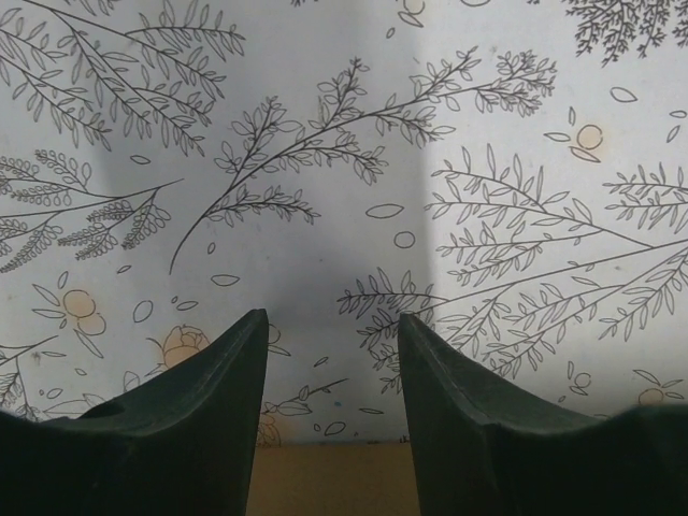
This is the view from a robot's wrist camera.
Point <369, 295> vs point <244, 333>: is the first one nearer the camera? No.
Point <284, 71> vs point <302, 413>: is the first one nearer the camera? Yes.
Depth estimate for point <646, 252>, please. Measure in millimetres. 147 mm, roughly.
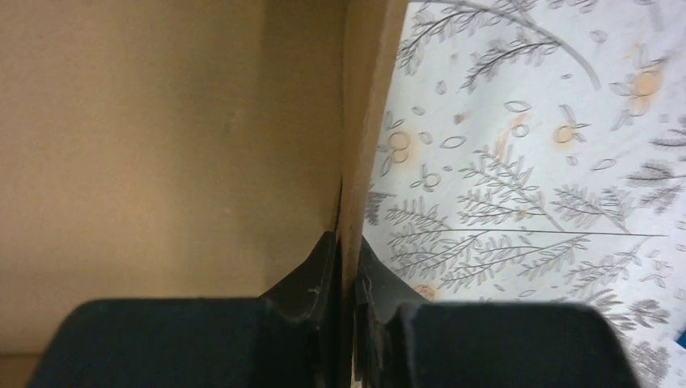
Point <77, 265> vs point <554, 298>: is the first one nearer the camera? Yes.
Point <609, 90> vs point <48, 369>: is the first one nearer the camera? No.
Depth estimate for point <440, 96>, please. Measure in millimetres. 146 mm, roughly.
